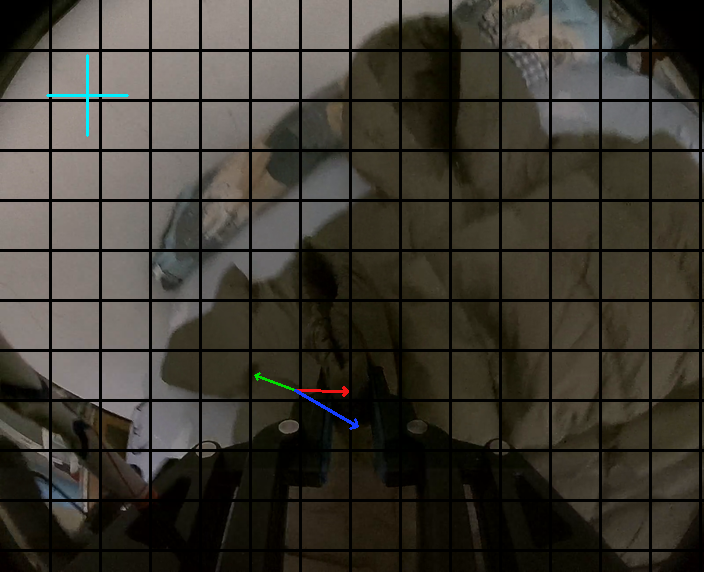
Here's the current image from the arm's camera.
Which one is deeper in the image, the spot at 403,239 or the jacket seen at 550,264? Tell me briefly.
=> It's the spot at 403,239.
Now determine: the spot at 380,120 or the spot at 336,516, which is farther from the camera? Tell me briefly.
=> The spot at 380,120 is more distant.
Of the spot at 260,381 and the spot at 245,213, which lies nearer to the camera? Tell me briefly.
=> The spot at 260,381 is in front.
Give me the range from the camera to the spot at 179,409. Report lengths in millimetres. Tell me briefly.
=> Its depth is about 408 millimeters.
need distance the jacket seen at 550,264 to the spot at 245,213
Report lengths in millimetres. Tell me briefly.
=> Somewhere around 652 millimeters.
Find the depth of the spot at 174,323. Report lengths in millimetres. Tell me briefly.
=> It's roughly 656 millimeters from the lens.
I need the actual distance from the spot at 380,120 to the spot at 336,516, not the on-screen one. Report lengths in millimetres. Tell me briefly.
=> Approximately 373 millimeters.
